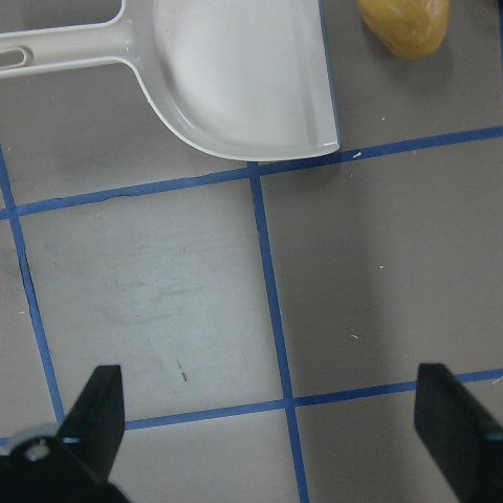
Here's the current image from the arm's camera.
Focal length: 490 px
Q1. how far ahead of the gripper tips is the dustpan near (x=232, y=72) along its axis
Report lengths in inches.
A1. The approach-axis offset between the TCP and the dustpan near (x=232, y=72) is 12.7 inches.

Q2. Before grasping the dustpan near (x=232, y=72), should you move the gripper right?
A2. No

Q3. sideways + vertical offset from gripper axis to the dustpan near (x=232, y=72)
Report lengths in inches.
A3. The alignment correction needed for the dustpan near (x=232, y=72) in the tool frame is 0.8 inches to the left and 5.4 inches up.

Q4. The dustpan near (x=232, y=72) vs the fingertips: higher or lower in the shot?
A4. In the shot, the dustpan near (x=232, y=72) appears higher than the fingertips.

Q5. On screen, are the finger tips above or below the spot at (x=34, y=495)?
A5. The finger tips appear above the spot at (x=34, y=495) in the photo.

